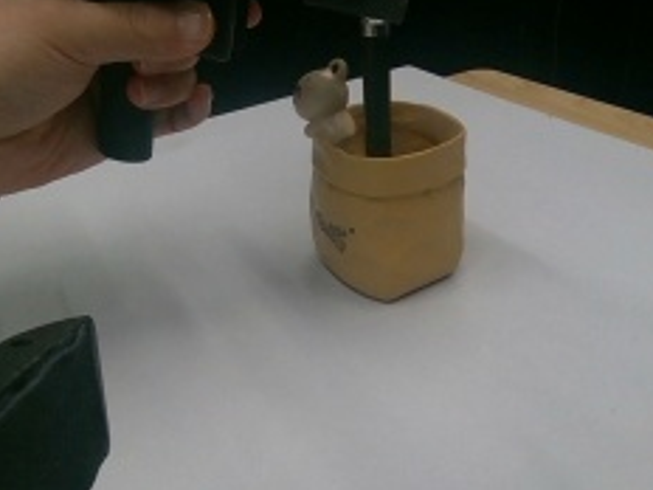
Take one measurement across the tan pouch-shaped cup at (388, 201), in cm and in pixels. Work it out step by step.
Physical size ≈ 7.5 cm
Edge pixels: (311, 201), (463, 201)
Size in pixels = 463 − 311 = 152 px
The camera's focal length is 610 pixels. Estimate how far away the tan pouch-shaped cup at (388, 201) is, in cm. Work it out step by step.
Depth = focal length × physical size ÷ size in pixels = 610 × 7.5 ÷ 152 = 30.1 cm
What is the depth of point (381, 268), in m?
0.295
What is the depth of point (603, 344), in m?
0.271
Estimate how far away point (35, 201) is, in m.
0.434
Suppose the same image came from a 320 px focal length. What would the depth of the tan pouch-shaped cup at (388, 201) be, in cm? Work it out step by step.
Depth = focal length × physical size ÷ size in pixels = 320 × 7.5 ÷ 152 = 15.8 cm
